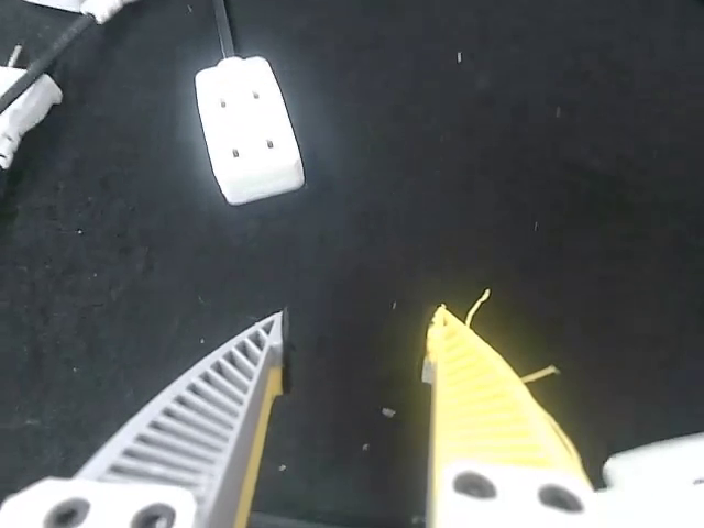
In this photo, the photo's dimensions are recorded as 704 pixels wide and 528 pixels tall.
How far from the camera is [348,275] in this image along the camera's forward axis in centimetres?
17.5

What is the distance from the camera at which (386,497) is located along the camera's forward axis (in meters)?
0.151

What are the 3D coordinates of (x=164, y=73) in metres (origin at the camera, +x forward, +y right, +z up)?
(0.209, -0.072, 0.076)

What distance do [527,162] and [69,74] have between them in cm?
18.9

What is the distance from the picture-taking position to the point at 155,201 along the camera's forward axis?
7.30 inches

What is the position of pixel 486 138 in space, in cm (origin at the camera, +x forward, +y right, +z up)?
(20.0, 5.9, 4.7)

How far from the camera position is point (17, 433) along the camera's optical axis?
0.156 metres

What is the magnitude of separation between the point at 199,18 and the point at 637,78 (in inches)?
7.46

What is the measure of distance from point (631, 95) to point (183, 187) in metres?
0.185

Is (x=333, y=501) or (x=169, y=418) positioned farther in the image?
(x=333, y=501)

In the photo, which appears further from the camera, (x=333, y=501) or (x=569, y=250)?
(x=569, y=250)

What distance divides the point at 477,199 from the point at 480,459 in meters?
0.123

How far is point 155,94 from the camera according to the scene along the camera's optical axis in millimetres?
205

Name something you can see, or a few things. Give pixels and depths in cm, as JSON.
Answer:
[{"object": "white socket", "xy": [248, 131], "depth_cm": 17.0}]

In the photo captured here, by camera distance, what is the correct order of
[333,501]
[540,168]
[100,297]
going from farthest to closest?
[540,168], [100,297], [333,501]

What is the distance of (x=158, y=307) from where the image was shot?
17.0 centimetres

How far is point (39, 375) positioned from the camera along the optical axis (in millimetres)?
162

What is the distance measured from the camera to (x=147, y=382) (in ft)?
0.528
